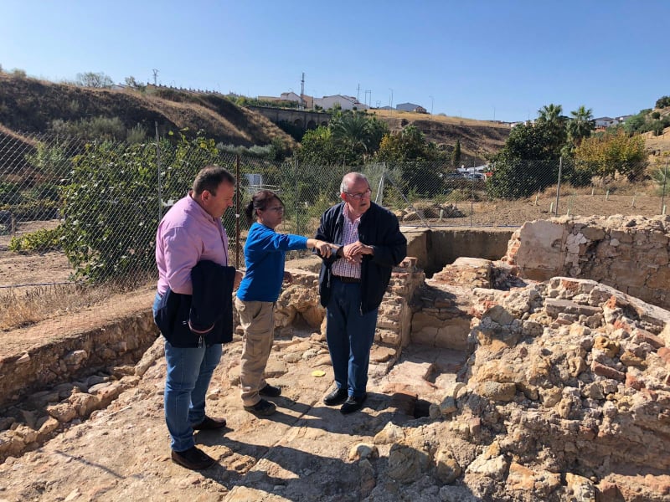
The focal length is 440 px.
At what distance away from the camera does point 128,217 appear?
21.4 feet

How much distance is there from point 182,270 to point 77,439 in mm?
1721

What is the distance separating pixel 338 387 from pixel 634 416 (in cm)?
195

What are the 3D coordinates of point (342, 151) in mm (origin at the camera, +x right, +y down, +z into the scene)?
(494, -6220, 27656)

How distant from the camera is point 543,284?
3.48 m

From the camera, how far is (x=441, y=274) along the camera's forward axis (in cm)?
728

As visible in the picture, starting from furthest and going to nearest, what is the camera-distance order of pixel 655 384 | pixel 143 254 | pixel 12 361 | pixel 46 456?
1. pixel 143 254
2. pixel 12 361
3. pixel 46 456
4. pixel 655 384

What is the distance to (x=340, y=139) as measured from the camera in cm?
3178

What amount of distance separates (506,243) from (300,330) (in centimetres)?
776

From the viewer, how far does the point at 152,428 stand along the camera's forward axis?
10.5 feet

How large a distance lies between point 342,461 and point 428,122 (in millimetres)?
58267

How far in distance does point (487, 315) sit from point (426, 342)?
172 centimetres

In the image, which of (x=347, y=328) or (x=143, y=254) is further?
(x=143, y=254)

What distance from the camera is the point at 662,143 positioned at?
100 ft

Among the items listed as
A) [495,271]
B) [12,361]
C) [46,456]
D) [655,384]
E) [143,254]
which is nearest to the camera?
[655,384]

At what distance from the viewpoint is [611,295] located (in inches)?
119

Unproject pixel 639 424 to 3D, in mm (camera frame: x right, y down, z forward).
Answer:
(1605, 916, 2346)

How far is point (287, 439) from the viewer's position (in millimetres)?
2951

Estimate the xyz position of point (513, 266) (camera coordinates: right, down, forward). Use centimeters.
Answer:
(335, 29, 834)

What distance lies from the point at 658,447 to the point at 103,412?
12.4 ft

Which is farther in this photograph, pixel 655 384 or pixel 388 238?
pixel 388 238

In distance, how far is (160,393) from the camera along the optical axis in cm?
373

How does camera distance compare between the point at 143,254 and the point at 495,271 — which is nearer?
the point at 143,254
